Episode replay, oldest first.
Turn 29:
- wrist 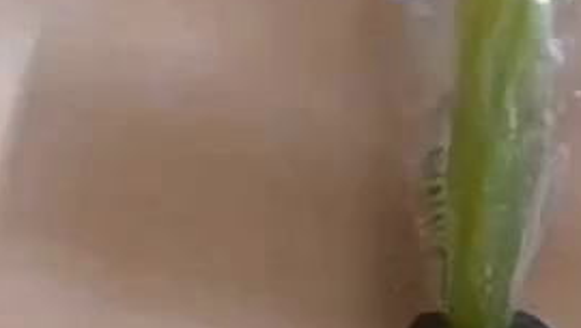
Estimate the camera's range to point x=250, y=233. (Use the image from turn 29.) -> 4.6 inches
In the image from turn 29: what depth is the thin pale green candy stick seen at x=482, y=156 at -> 3.6 inches
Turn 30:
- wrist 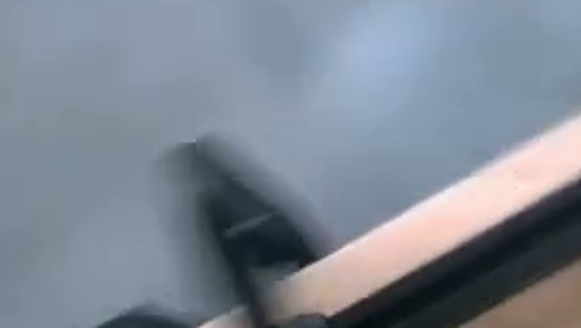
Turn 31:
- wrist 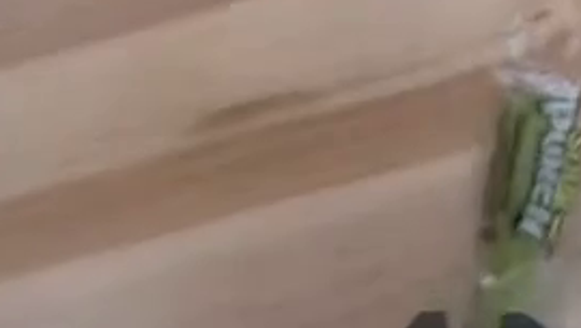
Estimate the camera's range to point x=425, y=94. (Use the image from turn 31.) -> 6.1 inches
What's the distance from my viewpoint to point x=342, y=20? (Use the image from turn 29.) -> 4.3 inches
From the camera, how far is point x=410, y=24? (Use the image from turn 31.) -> 6.2 inches
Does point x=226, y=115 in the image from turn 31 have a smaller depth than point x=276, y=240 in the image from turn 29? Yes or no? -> No
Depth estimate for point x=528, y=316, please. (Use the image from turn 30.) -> 8.8 inches
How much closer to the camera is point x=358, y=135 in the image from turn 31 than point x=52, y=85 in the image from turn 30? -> 54.4 inches
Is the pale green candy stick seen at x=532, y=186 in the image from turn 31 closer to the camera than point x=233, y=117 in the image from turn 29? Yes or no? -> No
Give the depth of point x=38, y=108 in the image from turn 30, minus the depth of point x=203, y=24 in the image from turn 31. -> 53.7 inches
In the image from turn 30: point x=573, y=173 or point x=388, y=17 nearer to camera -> Point x=573, y=173
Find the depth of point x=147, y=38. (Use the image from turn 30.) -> 59.7 inches
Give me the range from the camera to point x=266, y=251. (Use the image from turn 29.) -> 4.6 inches
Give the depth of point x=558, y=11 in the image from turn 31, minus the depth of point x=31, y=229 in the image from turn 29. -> 1.2 inches
